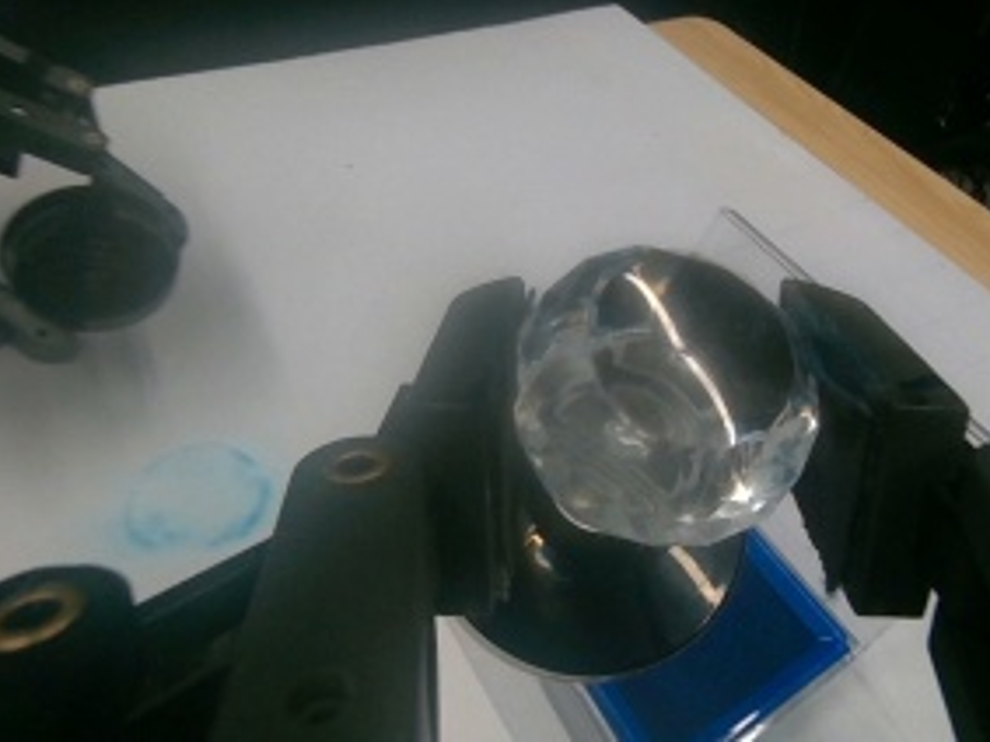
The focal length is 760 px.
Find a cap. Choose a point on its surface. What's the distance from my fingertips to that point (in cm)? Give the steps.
Where the fingertips would meet: at (649, 366), depth ≈ 11.2 cm
Cap: at (85, 257), depth ≈ 26.5 cm
Ahead = object depth - fingertip depth = 26.5 - 11.2 = 15.3 cm
Right of the fingertips ≈ -18.5 cm
Down from the fingertips ≈ -2.9 cm
Total distance = √(ahead² + right² + down²) = √(15.3² + (-18.5)² + (-2.9)²) = 24.2 cm
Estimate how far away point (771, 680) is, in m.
0.239
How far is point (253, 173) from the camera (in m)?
0.406
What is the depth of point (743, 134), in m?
0.496
